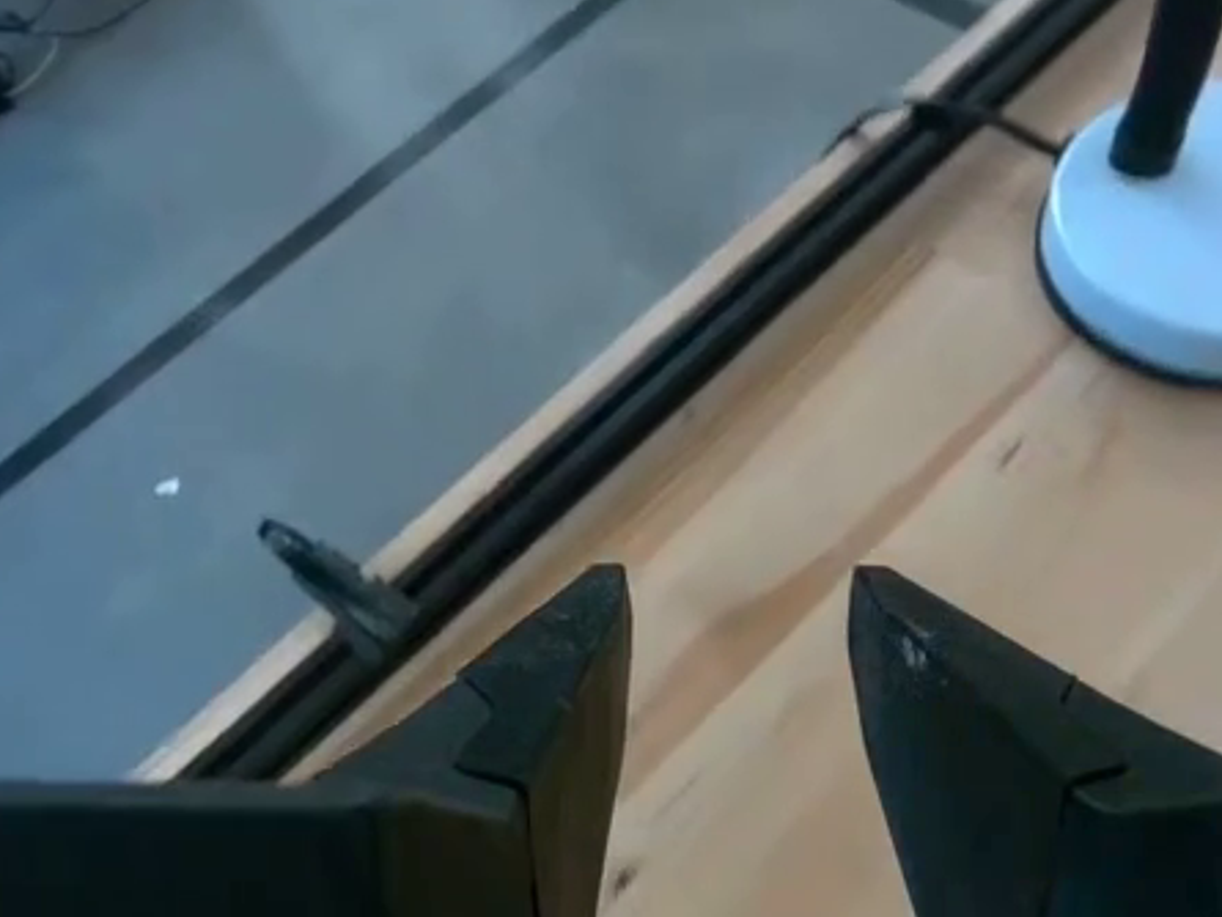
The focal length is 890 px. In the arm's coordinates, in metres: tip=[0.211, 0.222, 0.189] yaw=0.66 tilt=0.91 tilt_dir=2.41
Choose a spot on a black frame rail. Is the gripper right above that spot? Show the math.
Black frame rail: pixel (322, 687)
Spot straight below the gripper: (845, 837)
Gap right in the picture ≈ -0.178 m
Gap up in the picture ≈ 0.052 m
Picture right, in the arm's axes = (cos(yaw), sin(yaw)) = (cos(0.66), sin(0.66)) = (0.790, 0.613)
Picture up, in the arm's axes = (-sin(yaw), cos(yaw)) = (-0.613, 0.790)
Move = gap right × picture right + gap up × picture up = -0.178 × (0.790, 0.613) + 0.052 × (-0.613, 0.790) = (-0.172, -0.068) m
New position = tip + move = (0.211, 0.222) + (-0.172, -0.068) = (0.039, 0.154) m
Length of the move = √((-0.172)² + (-0.068)²) = 0.185 m
Lined up (within 0.02 m)? 0.185 ≥ 0.02, so no
